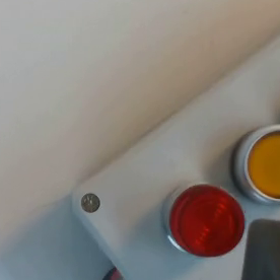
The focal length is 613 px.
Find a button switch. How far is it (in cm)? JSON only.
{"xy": [207, 219], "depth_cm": 21.7}
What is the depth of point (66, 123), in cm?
30.8
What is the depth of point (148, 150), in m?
0.23
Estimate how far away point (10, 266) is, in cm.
30.5
